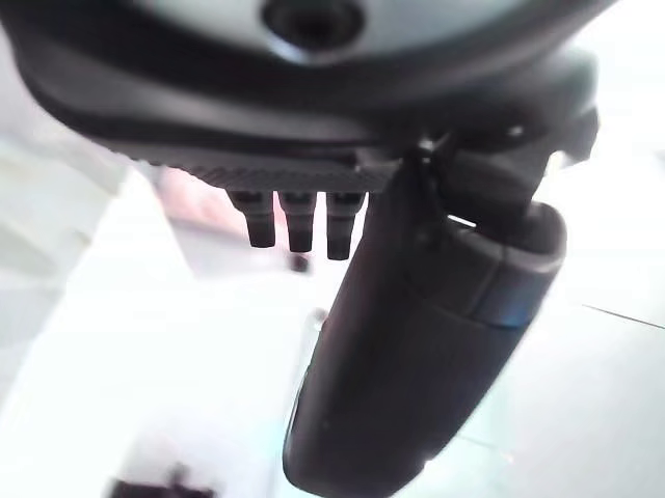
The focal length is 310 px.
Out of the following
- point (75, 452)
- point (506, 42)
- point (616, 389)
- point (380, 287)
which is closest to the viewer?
point (506, 42)

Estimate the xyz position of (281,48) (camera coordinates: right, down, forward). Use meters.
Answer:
(-0.007, -0.028, 0.042)

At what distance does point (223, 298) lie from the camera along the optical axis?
764mm

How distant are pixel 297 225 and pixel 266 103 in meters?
0.100

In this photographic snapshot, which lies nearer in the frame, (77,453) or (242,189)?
(242,189)

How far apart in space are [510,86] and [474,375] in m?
0.050

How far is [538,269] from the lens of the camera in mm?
51

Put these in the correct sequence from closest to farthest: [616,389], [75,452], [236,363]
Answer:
[75,452] → [236,363] → [616,389]

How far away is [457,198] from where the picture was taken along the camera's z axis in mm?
52

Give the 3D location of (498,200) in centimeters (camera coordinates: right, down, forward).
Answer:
(2.7, -1.0, 5.1)

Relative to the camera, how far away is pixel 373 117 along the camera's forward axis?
4.6cm

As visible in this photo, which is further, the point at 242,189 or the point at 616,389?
the point at 616,389

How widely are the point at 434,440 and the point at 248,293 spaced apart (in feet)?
2.461

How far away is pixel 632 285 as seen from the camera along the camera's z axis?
42.81 inches

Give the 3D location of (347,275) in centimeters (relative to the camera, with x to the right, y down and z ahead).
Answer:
(0.3, 0.4, 7.4)

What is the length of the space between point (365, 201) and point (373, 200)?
0.244 ft

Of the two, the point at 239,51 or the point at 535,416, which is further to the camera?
the point at 535,416

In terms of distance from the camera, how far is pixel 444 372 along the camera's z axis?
6.3 centimetres

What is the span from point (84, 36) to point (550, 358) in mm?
1156

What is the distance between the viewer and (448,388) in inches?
2.53

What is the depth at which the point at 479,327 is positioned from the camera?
56 millimetres

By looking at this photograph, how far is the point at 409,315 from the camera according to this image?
0.193 ft

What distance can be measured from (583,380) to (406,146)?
119.5cm
